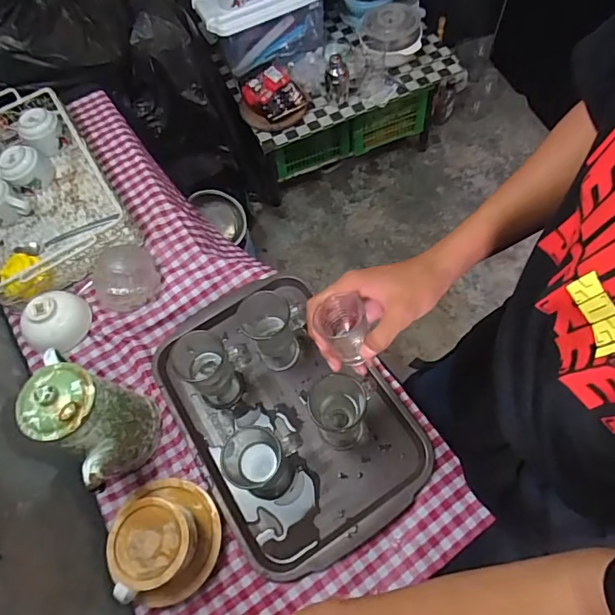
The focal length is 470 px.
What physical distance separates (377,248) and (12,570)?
1474 mm

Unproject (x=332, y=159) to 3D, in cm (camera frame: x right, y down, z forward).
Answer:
(9.6, -56.6, 180.1)

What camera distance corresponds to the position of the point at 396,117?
1.743 meters

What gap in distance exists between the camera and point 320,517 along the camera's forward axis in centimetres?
66.8

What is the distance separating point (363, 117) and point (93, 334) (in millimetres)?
1211

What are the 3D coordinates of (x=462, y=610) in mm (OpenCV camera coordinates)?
(128, 251, 390)

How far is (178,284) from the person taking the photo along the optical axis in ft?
2.717

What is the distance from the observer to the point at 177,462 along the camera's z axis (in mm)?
725

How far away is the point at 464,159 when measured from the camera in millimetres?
1923

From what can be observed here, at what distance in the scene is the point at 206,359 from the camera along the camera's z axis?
0.691m

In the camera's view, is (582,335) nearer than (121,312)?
Yes

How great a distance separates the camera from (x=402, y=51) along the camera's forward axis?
1.521 meters

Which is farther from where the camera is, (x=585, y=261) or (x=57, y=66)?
(x=57, y=66)

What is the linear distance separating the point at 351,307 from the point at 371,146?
150.9cm

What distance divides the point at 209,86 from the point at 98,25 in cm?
28.1

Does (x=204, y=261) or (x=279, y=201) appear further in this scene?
(x=279, y=201)

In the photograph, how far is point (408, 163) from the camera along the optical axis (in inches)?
77.66

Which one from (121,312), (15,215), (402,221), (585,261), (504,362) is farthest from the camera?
(402,221)

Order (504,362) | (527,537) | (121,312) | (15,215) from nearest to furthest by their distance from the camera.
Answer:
(504,362) → (527,537) → (121,312) → (15,215)

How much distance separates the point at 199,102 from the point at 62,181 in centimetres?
45.3

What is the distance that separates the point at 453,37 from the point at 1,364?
199.7 cm

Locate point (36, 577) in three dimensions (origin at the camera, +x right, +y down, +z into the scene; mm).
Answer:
(-297, 296, 515)

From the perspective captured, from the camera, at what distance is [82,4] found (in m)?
1.083
